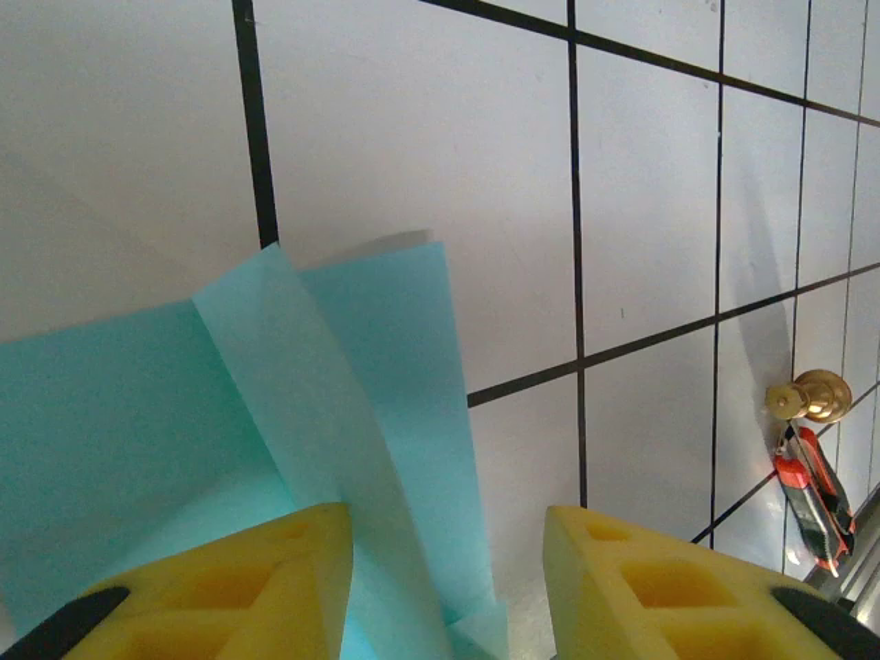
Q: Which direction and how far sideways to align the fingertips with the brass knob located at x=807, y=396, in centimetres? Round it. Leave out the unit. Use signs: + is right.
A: 19
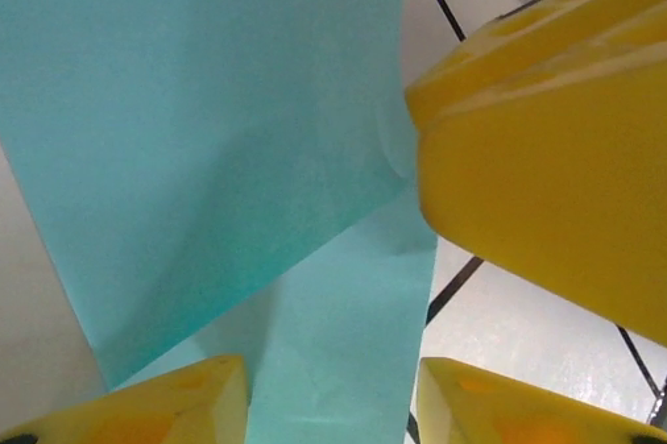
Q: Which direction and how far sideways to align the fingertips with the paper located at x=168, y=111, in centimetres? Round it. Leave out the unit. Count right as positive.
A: -4
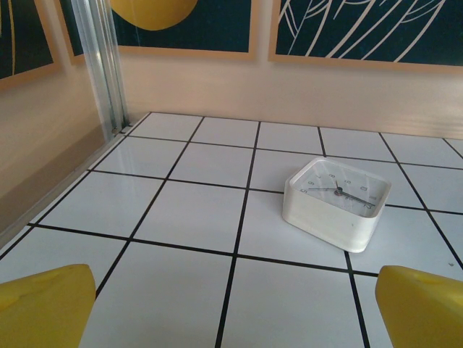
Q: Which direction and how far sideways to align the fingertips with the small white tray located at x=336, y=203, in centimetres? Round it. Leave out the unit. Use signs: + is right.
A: 10
